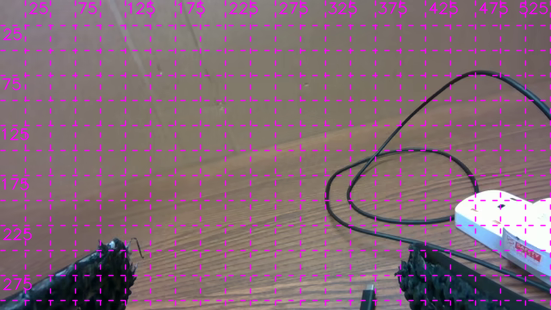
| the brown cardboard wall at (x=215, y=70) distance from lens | 588 mm |
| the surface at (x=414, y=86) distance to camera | 569 mm |
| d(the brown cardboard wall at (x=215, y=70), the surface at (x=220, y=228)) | 335 mm |
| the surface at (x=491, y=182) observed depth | 348 mm |
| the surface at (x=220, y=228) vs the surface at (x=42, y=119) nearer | the surface at (x=220, y=228) |
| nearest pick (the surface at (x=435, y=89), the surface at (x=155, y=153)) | the surface at (x=435, y=89) |
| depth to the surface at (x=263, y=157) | 602 mm |
